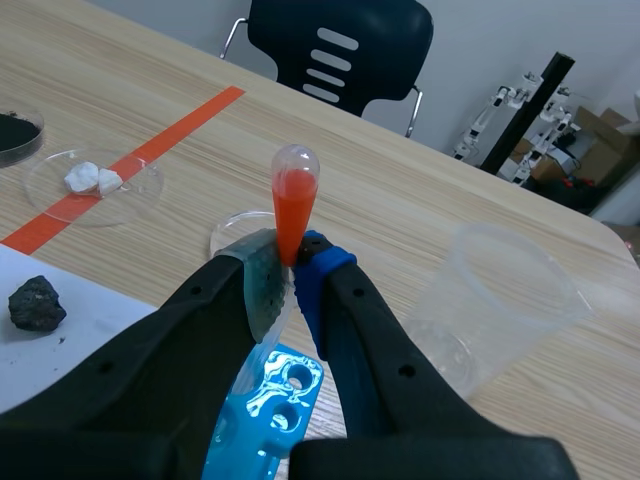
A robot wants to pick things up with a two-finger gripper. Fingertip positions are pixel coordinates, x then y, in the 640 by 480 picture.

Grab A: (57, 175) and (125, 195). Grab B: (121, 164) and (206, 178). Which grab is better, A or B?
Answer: A

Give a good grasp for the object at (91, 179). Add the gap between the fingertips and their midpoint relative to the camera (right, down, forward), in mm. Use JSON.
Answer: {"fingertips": [[38, 172], [146, 197]], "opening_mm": 74, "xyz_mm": [-169, -38, 282]}

